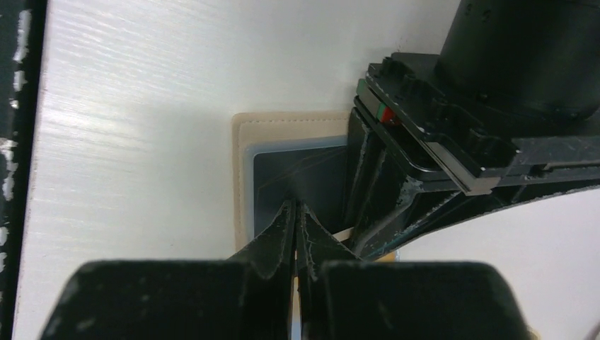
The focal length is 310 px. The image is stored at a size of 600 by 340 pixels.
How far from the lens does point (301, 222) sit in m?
0.110

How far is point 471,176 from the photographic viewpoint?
8.7 cm

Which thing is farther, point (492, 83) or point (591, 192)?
point (591, 192)

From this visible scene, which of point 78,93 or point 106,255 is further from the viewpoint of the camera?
point 106,255

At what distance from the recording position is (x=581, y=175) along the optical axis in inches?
4.46

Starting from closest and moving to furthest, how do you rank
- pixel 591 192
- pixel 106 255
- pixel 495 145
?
pixel 495 145
pixel 106 255
pixel 591 192

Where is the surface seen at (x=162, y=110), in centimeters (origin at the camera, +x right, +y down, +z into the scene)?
(-5.6, -2.5, 12.6)

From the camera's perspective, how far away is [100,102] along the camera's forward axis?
118mm

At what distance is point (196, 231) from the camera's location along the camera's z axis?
0.484 ft

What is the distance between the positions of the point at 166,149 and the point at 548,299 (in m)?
0.360

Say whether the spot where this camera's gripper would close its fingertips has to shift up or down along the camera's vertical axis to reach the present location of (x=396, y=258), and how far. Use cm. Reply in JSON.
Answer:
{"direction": "down", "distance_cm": 4.0}

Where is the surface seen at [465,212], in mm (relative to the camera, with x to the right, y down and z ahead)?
(76, 19, 140)

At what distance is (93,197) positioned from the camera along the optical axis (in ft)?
0.419

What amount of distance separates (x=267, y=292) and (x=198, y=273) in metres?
0.015

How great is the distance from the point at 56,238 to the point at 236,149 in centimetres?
8.4

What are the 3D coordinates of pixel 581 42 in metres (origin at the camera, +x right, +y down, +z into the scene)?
(0.080, -0.036, 0.086)

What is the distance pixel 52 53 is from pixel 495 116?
153mm

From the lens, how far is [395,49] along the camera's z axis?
0.506ft

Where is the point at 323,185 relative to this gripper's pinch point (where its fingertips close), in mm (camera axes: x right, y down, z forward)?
(14, -9, 7)

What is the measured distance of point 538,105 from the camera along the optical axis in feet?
0.316

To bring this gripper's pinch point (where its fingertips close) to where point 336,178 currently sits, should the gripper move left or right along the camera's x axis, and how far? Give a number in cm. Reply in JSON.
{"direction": "right", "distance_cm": 2.1}

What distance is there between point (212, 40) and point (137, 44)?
0.093 feet

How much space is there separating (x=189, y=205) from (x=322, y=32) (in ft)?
0.329

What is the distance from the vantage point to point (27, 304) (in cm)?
13.2

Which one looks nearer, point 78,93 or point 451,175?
point 451,175

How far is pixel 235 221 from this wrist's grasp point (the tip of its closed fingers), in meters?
0.031

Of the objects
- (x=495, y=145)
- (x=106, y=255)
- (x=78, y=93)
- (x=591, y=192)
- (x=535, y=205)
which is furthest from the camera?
(x=591, y=192)
